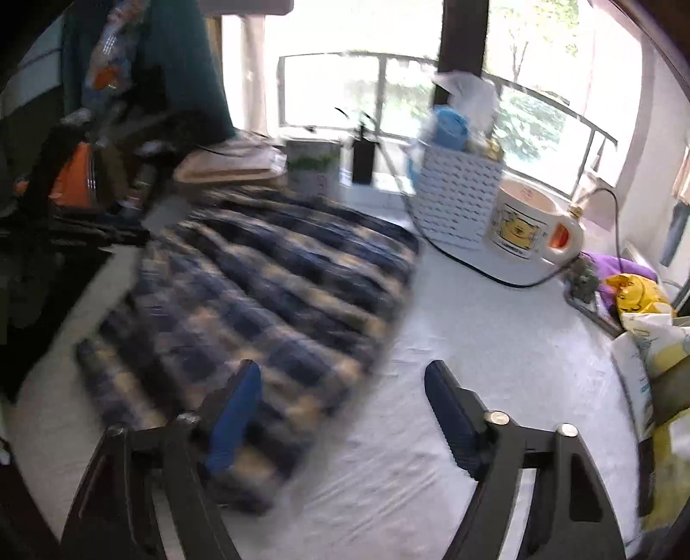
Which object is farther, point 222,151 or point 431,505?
point 222,151

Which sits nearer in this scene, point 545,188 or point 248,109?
point 545,188

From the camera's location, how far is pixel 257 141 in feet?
1.160

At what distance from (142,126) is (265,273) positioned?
0.431m

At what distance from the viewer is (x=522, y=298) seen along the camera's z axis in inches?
9.00

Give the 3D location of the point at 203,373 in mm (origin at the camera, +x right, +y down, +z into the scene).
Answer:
(-91, 52, 153)

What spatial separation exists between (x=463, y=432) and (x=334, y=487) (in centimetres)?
9.5

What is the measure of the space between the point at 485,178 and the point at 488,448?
267 mm

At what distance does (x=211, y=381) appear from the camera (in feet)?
0.490

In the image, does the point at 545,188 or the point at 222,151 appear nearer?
the point at 222,151

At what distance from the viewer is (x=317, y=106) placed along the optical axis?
1.605 metres

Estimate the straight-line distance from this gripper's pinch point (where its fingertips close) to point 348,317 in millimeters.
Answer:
62

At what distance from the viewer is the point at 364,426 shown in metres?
0.151

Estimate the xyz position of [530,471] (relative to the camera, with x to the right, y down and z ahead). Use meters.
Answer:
(0.130, 0.122, 0.117)

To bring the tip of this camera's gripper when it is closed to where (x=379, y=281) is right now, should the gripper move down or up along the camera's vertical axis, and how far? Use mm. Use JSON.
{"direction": "up", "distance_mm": 47}

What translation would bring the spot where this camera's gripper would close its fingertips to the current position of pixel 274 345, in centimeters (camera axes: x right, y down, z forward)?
(-4.4, -0.4, 3.3)

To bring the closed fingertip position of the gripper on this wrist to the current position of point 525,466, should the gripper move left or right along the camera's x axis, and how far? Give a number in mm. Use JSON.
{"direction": "right", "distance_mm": 57}

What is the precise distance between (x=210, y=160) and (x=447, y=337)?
375 mm

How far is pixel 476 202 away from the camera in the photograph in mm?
256

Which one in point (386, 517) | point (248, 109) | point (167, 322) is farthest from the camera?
point (248, 109)

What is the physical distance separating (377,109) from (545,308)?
1.800 metres

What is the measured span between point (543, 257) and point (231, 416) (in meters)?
0.368

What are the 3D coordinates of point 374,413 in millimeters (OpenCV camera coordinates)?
(20, 75, 157)

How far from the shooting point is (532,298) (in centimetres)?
23.0

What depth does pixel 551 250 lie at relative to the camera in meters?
0.269

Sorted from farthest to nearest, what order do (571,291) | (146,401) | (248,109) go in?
(248,109)
(571,291)
(146,401)

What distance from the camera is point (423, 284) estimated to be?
24.1 cm
